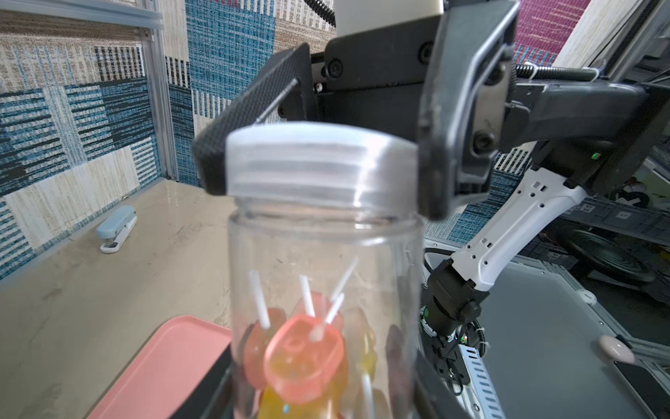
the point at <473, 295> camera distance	16 in
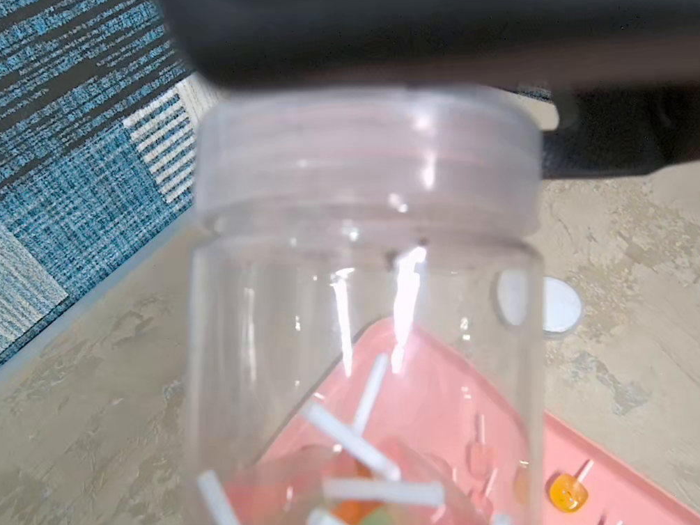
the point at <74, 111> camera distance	18 in
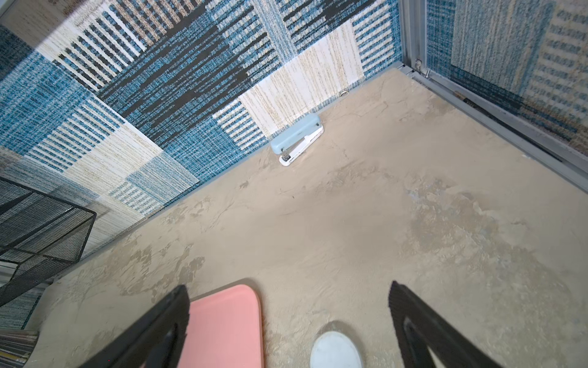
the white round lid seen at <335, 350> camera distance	8 in
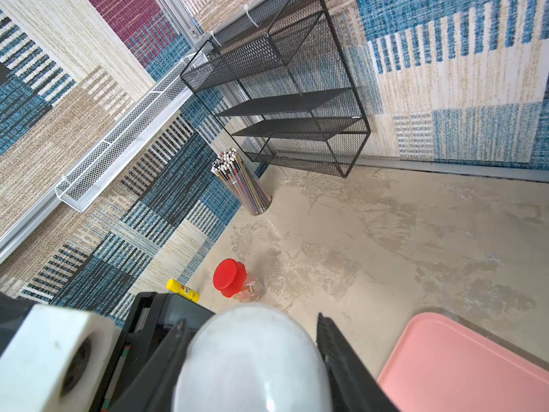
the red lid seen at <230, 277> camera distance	18 in
